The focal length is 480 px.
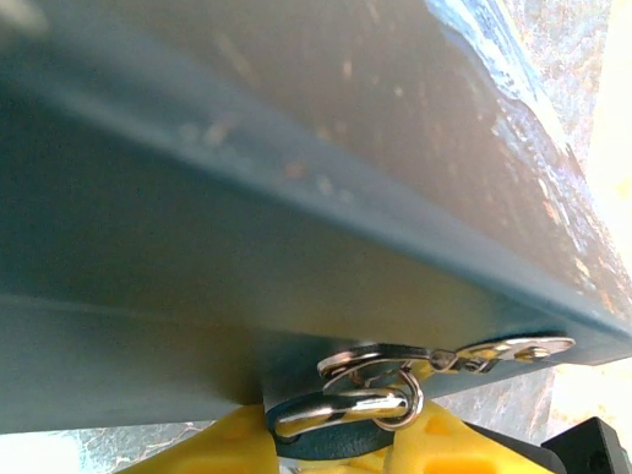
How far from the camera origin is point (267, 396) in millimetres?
84

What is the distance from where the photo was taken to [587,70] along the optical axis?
0.46 m

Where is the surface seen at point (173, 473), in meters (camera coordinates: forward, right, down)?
(0.067, -0.020, 0.034)

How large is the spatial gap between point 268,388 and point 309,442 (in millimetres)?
12

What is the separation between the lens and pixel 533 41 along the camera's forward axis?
356 millimetres

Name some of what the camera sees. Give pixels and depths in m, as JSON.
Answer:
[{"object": "silvery shackle", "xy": [350, 407], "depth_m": 0.070}, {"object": "padlock", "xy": [322, 443], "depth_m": 0.082}]

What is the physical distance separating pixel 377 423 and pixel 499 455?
19mm

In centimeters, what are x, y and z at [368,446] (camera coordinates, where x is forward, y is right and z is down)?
(8.2, 0.9, 3.7)

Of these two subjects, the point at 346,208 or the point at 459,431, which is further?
the point at 459,431

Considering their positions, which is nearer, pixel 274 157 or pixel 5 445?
pixel 274 157

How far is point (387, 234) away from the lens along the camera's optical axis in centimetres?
4.0

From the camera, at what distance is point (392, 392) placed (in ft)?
0.24

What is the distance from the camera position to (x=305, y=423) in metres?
0.07

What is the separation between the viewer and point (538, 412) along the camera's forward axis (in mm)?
485

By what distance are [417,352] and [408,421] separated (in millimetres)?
12

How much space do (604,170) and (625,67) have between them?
119mm

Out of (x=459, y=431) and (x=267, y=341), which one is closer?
(x=267, y=341)

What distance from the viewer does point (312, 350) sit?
0.211 ft
